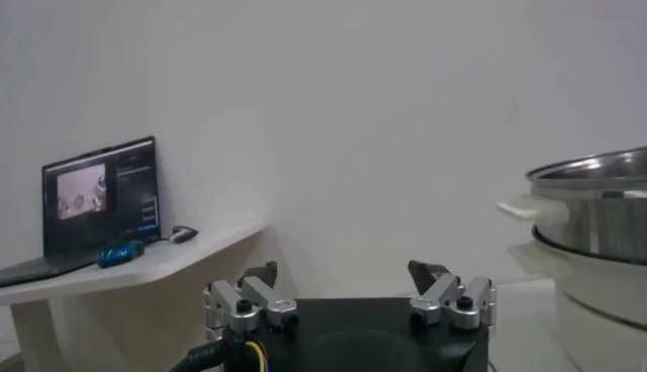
The real-world distance between the laptop at [101, 198] and the spot at pixel [178, 150] is approximately 25.9 centimeters.
In the real scene, the spot at pixel [44, 118] and the spot at pixel [153, 181] are separated by 39.3 centimeters, point to point.
Checking the spot at pixel [436, 23] against the spot at pixel [144, 50], the one with less depth is the spot at pixel [436, 23].
The 3D distance between the spot at pixel [363, 100] and the spot at pixel [436, 23] comes to 19.7 centimeters.
From the viewpoint of this photo, the laptop at [101, 198] is 85.3 centimeters away.
The spot at pixel [144, 50] lies at a distance from the spot at pixel [402, 243] of about 75.9 centimeters.
